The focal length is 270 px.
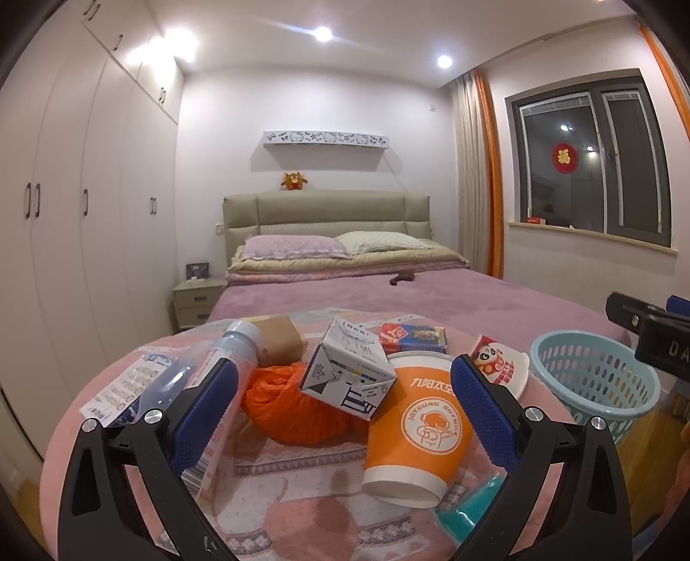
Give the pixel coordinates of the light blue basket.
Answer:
[595,384]

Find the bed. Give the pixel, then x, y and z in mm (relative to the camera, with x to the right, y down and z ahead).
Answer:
[431,298], at (402, 59, 1198)

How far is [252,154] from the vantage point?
2.050 metres

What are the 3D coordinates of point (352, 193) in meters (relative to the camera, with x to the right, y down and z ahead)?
(0.064, -0.813, 2.242)

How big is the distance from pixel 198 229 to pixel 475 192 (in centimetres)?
262.5

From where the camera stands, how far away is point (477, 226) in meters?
2.322

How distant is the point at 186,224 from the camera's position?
6.647 feet

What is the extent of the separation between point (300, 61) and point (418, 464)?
9.648ft

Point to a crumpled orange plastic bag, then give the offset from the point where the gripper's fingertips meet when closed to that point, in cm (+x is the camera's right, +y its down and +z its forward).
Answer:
[289,406], offset (-4.2, 5.5, 5.0)

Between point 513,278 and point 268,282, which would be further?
point 513,278

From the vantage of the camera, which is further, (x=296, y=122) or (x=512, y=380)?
(x=296, y=122)

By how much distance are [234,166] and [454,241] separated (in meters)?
2.358

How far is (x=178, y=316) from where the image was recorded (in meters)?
1.828

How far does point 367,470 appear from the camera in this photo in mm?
133

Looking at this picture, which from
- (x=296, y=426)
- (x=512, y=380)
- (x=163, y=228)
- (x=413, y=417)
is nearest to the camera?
(x=413, y=417)

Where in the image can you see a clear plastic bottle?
[194, 371]

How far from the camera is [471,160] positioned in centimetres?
223.2

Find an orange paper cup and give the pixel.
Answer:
(416, 432)

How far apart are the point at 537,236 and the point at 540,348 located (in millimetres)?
1944

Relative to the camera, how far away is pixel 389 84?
2.196 metres

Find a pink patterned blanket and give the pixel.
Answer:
(302, 488)

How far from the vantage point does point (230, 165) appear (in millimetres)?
2019

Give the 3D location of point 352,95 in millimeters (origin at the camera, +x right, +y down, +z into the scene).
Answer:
(63, -1880, 2135)
